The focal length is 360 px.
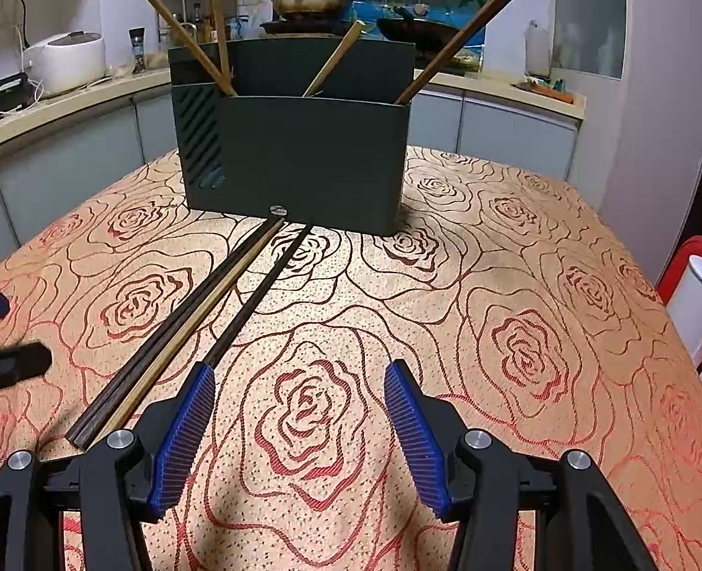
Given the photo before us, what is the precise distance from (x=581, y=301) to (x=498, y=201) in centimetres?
18.1

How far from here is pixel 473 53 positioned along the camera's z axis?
4.175ft

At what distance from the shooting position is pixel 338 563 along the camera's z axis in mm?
112

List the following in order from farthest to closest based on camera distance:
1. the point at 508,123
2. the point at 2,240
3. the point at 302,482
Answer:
the point at 508,123 → the point at 2,240 → the point at 302,482

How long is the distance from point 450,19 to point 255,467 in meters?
1.683

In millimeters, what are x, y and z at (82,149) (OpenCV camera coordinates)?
(-596, -313, 615)

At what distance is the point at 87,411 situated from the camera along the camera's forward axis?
0.465ft

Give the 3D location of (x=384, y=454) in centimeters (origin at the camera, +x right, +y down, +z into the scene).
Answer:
(1.7, 7.8, 15.5)

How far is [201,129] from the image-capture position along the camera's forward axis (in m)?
0.279

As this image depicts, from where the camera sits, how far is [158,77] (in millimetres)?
764

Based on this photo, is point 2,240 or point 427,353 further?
point 2,240

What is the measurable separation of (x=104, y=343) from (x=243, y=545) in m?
0.150

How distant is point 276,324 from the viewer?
0.714ft

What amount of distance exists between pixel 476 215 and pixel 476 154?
0.795 metres

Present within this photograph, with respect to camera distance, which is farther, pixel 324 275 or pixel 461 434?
pixel 324 275

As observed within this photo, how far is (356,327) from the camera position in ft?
0.724

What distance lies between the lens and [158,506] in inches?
2.24

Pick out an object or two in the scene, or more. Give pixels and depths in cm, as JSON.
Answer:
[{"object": "bench", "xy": [510, 306], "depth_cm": 24.9}, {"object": "rice cooker", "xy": [67, 61], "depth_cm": 67.2}, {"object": "utensil holder", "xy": [297, 152], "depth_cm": 27.9}, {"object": "single dark chopstick", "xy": [262, 294], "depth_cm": 23.4}]
